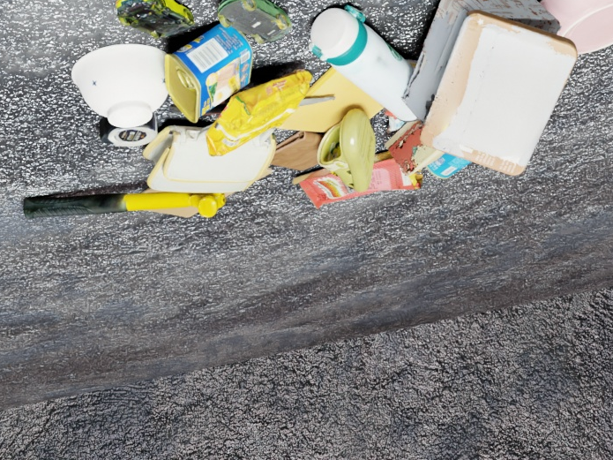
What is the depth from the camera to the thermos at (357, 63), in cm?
100.2
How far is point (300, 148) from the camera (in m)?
1.265
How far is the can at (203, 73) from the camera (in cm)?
91.5
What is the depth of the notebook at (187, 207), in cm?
132.3
